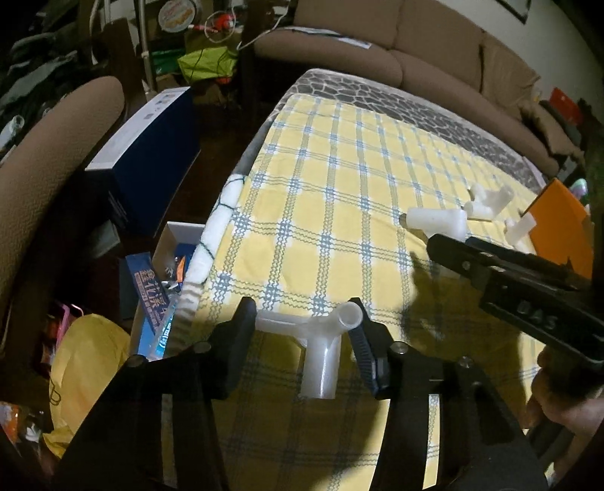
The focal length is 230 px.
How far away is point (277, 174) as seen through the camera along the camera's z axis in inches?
7.29

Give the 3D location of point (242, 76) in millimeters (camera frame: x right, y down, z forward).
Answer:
(-256, -744, 826)

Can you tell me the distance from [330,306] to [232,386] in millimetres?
79

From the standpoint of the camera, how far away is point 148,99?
1.666ft

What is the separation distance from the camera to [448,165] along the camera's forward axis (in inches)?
9.66

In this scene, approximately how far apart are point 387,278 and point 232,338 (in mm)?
109

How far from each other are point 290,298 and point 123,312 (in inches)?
21.18

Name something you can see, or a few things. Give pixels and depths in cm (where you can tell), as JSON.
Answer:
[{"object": "yellow bag", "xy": [83, 363]}, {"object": "open carton", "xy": [168, 261], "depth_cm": 46.6}, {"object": "yellow checked tablecloth", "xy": [340, 181], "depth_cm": 19.1}, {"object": "dark blue box", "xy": [147, 159], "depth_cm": 46.4}]

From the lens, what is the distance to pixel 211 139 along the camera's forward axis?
2.741 ft

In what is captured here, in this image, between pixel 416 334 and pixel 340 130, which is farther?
pixel 340 130

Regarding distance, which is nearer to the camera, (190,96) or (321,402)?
(321,402)

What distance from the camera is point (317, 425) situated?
97mm

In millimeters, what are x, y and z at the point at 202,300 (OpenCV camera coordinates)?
(-57, 33, 124)

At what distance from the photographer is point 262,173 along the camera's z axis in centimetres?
18.3

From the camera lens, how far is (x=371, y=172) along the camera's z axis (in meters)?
0.205

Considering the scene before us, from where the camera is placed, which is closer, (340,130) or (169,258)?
(340,130)

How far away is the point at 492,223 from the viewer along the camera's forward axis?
20.1 cm

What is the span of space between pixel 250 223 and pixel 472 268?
0.143 meters
